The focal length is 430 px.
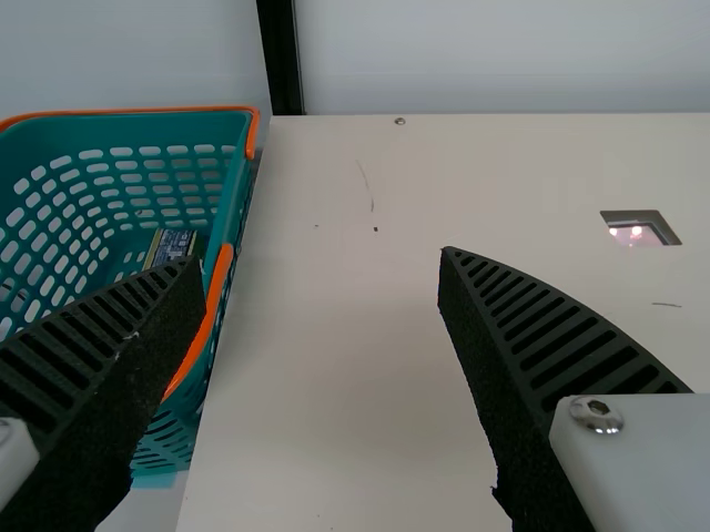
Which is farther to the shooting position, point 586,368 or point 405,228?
point 405,228

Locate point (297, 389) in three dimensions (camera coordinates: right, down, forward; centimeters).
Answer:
(-4.1, 9.4, 31.2)

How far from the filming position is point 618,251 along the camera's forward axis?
40.4cm

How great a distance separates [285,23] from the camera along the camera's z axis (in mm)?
487

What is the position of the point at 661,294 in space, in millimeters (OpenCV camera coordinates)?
(265, 30, 371)

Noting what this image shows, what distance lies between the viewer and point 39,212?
0.457m

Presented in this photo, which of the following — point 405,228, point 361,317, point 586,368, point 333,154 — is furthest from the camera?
point 333,154

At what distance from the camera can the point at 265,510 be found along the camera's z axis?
259mm

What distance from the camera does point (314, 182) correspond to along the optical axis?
0.471 metres

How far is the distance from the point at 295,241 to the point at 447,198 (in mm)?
165

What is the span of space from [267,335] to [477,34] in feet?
1.494

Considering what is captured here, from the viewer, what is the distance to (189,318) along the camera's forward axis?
121 millimetres

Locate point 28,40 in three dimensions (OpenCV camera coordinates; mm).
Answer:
(-404, -271, 530)

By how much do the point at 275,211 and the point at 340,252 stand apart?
8.7 cm

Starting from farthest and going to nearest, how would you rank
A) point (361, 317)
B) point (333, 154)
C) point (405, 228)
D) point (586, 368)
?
point (333, 154) > point (405, 228) > point (361, 317) > point (586, 368)

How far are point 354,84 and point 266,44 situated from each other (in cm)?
13.0

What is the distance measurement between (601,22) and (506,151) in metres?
0.214

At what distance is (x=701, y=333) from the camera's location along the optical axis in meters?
0.345

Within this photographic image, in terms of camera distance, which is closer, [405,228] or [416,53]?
[405,228]

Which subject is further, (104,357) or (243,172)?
(243,172)

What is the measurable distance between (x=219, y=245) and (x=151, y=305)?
21.5 centimetres

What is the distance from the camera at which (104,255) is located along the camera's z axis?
0.531 m

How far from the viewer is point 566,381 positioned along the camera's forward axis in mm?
80
